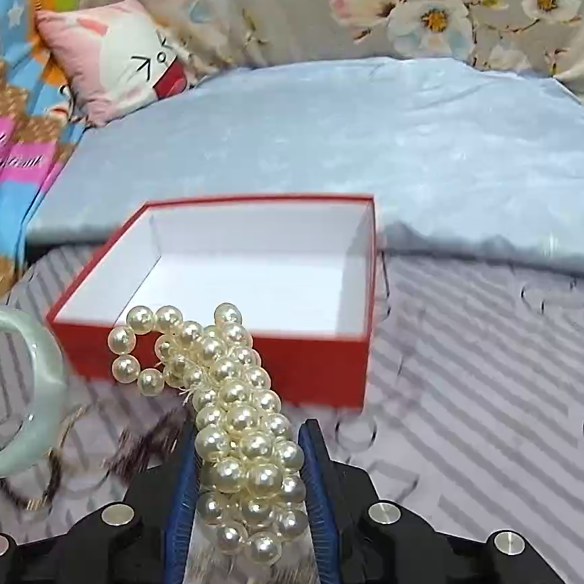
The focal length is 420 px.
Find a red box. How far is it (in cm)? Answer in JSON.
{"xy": [295, 260], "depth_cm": 39.4}
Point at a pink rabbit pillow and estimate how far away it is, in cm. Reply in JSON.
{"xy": [119, 59], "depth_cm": 79.3}
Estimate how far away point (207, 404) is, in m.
0.115
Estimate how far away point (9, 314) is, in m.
0.151
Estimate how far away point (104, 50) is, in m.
0.764
